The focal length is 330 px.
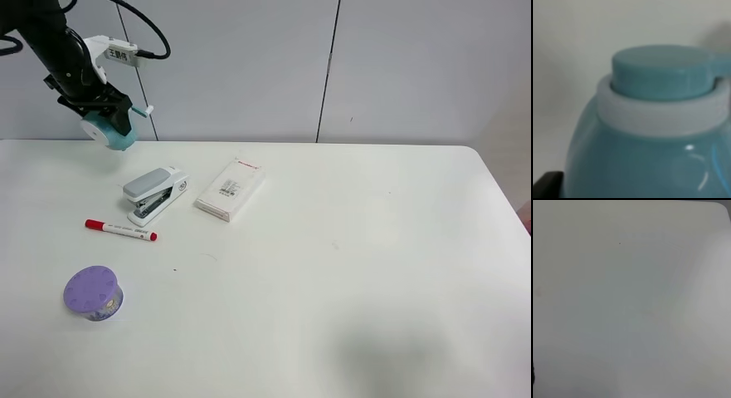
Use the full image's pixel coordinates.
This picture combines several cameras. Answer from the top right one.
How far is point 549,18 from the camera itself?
0.268m

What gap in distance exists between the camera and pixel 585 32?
0.267 m

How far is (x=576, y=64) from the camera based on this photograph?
0.271 meters

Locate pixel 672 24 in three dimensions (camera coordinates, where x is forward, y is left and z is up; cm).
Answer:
(26.2, -3.2, 5.8)

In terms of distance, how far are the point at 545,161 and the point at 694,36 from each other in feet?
0.521

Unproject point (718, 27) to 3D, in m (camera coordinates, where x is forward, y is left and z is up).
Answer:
(0.259, -0.068, 0.056)

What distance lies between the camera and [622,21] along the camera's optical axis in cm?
26.4

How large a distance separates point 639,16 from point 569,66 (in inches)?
2.70

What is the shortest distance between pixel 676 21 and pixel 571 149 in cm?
13.2

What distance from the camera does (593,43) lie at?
10.54 inches

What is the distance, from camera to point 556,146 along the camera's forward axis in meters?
0.280

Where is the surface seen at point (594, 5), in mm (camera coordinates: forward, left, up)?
(264, 29, 74)

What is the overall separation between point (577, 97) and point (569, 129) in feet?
0.090

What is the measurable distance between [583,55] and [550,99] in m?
0.046

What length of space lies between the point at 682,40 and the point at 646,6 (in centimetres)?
3.9

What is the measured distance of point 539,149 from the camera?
28.1 centimetres

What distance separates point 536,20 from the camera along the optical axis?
0.883 feet

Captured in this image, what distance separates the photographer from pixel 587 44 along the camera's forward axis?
0.268m
